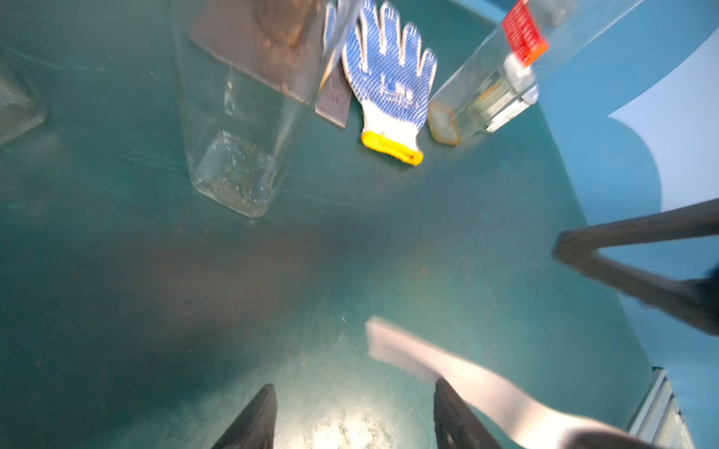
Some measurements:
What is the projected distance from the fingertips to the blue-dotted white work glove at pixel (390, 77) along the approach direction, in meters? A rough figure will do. The blue-dotted white work glove at pixel (390, 77) is 0.27 m ahead.
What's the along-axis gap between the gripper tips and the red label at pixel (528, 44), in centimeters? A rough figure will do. It's 20 cm.
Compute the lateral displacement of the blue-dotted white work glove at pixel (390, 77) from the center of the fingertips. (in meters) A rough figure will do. That's 0.04 m to the right.
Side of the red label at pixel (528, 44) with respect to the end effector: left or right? That's right.
